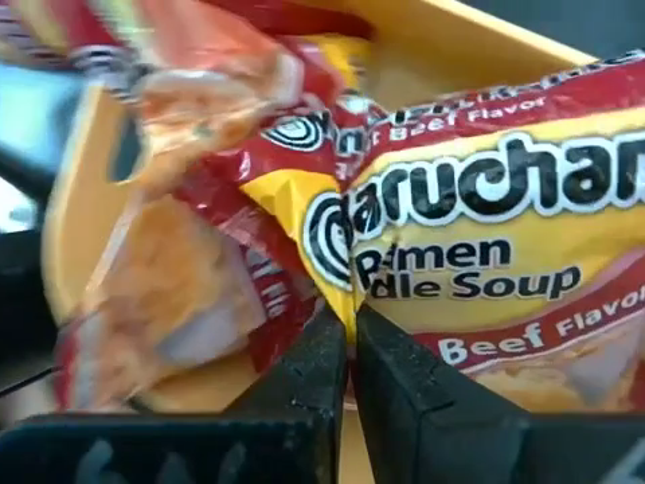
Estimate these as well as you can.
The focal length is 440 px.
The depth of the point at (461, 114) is 11 centimeters.
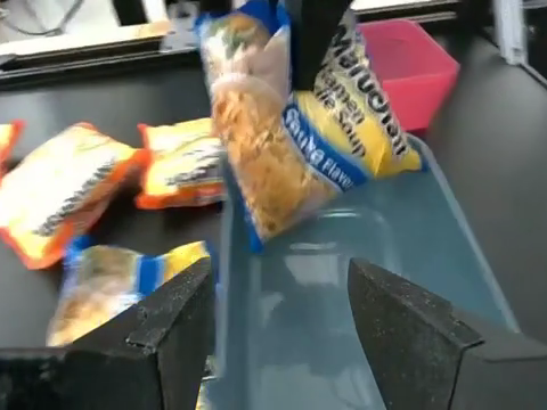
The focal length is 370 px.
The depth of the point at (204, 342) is 9 centimeters.
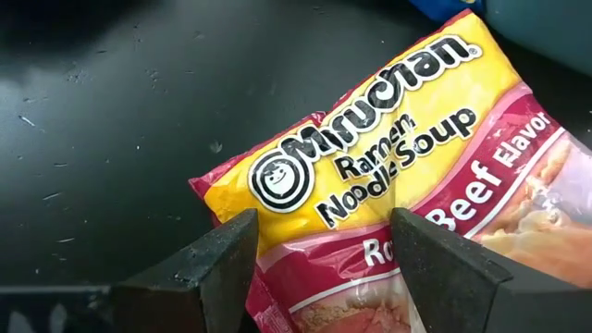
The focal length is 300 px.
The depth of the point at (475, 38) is 12 centimeters.
